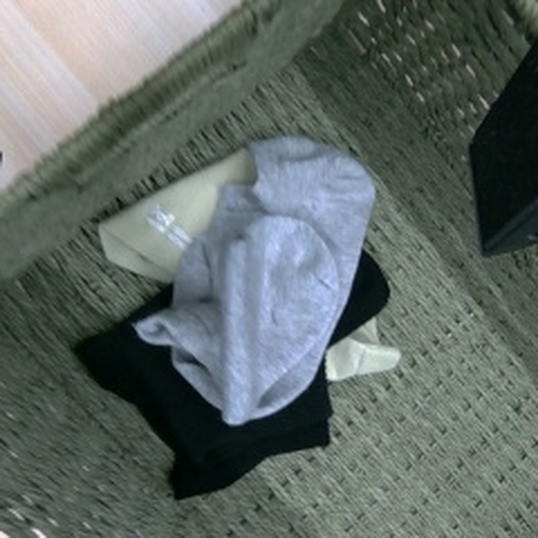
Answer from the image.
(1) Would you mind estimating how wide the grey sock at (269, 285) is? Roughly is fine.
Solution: 8 cm wide.
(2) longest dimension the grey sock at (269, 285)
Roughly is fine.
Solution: I make the grey sock at (269, 285) about 14 cm.
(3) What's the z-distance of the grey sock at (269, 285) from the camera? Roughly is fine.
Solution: The camera is 23 cm from the grey sock at (269, 285).
